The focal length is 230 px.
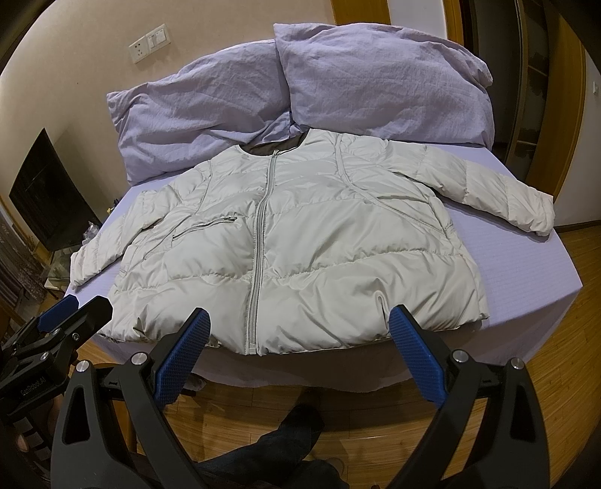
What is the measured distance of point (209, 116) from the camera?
1.783ft

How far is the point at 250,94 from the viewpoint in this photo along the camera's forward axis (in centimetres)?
52.0

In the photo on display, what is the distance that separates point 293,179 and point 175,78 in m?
0.48

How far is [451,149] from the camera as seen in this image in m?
0.50

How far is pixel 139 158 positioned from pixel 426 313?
0.85 m

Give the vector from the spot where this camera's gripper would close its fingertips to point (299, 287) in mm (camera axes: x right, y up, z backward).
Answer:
(-2, -17, -150)

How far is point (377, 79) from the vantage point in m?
0.44

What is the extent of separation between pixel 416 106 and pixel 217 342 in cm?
64.7

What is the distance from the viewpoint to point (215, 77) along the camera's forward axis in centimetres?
46.3

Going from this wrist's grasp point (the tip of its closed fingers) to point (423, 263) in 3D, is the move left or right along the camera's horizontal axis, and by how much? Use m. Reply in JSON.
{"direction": "right", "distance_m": 0.151}

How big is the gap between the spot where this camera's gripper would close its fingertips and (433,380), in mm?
82

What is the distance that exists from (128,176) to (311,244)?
772 millimetres

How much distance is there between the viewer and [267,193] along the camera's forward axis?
1.439ft

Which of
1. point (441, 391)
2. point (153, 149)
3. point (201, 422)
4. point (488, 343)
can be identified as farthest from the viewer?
point (201, 422)

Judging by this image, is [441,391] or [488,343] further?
[488,343]

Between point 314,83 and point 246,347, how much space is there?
58.3 centimetres

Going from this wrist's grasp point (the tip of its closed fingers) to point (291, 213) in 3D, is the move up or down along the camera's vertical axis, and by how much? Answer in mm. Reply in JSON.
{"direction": "up", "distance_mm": 87}

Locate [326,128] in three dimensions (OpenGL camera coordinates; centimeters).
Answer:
(6.9, 31.0, -56.7)

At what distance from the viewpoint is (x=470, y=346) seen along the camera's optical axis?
0.25 meters

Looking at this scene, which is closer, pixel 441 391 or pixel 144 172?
pixel 441 391

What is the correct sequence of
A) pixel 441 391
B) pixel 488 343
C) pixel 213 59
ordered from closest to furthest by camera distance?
1. pixel 441 391
2. pixel 488 343
3. pixel 213 59

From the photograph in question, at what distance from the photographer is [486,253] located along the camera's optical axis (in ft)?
1.03

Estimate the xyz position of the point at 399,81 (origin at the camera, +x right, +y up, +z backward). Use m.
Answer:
(0.242, 0.397, -0.428)

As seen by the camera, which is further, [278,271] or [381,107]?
[381,107]

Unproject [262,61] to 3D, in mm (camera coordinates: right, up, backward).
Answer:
(-102, 484, -471)

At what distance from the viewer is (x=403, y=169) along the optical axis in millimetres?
417

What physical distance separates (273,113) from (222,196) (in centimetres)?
30.3
